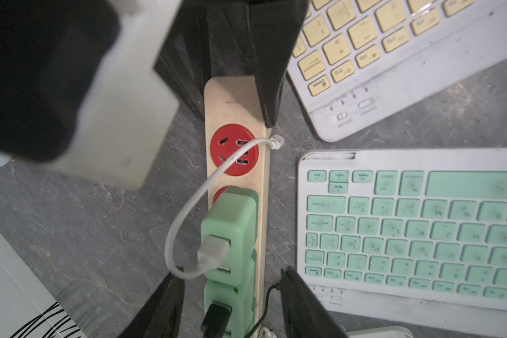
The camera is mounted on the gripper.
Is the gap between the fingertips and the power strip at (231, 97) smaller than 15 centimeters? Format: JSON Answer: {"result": true}
